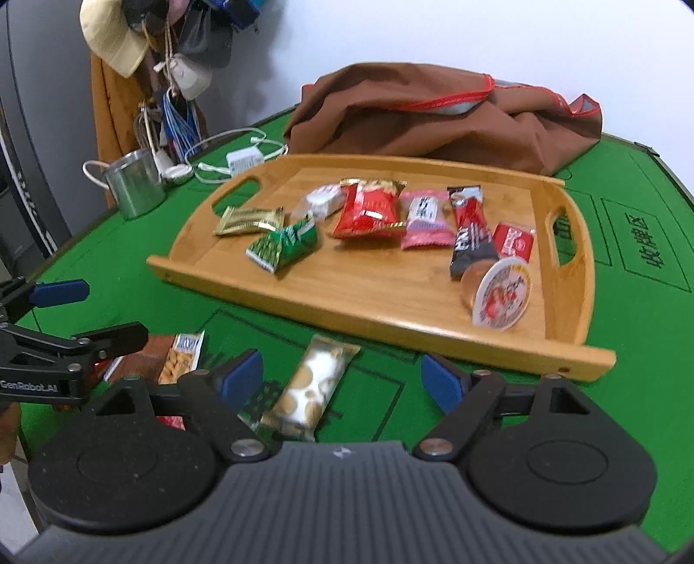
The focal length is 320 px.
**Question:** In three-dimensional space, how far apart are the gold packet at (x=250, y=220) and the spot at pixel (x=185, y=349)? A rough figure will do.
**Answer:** 15 centimeters

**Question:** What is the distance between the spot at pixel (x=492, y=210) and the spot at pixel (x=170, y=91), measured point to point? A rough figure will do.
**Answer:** 85 centimeters

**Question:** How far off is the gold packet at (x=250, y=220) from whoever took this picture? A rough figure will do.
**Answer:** 31 centimeters

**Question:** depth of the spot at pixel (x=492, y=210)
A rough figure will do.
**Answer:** 30 centimeters

